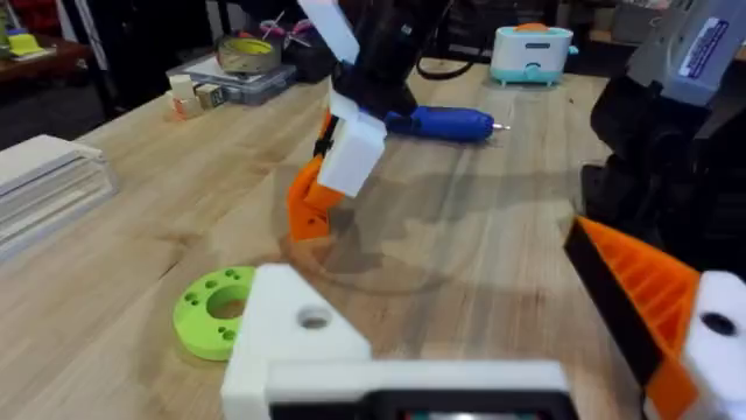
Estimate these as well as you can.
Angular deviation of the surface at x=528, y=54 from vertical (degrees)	2
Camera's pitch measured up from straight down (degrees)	54
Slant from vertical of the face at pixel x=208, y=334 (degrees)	89
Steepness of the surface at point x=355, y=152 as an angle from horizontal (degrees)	78
